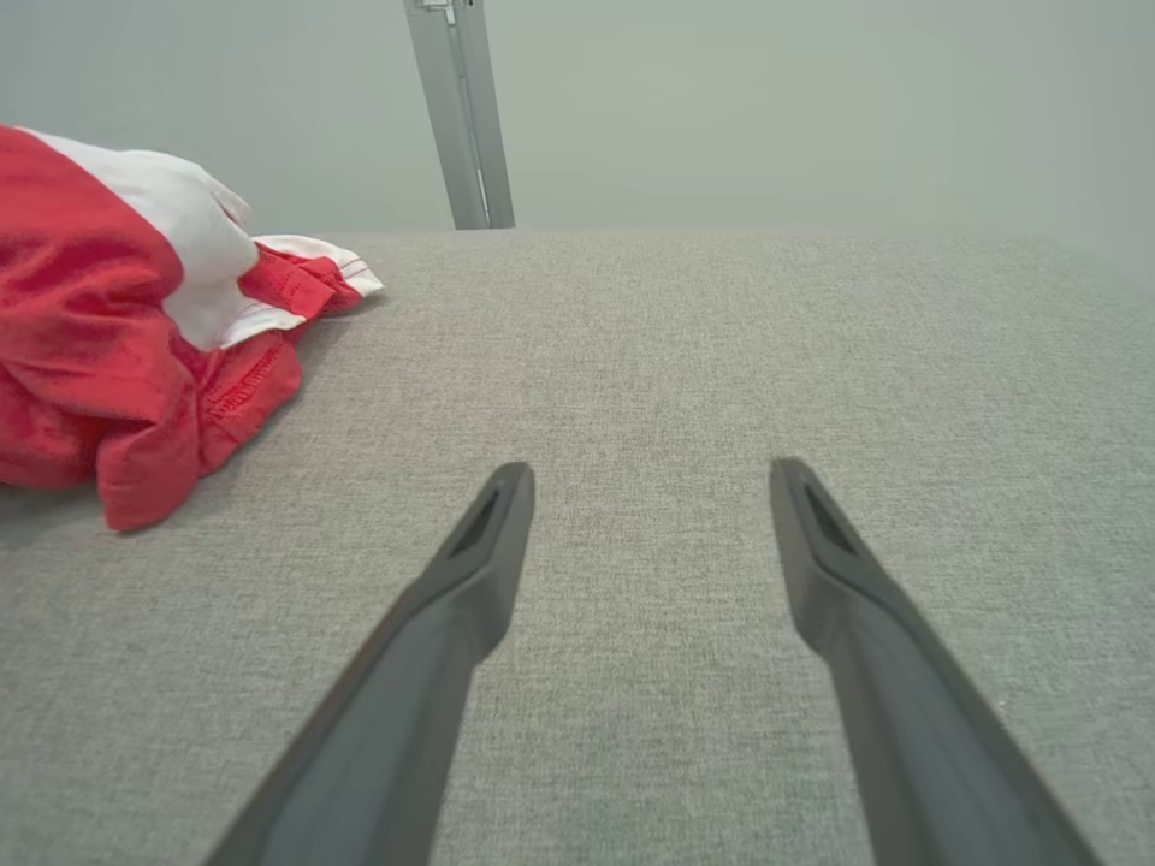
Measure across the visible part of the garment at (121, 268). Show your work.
Physical size ~ 12.1 cm
Edge pixels: (76, 484), (147, 152)
Size in the image = sqrt((147 - 76)**2 + (484 - 152)**2) = 340 px
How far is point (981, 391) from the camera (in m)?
0.250
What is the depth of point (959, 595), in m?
0.177
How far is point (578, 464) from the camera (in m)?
0.215
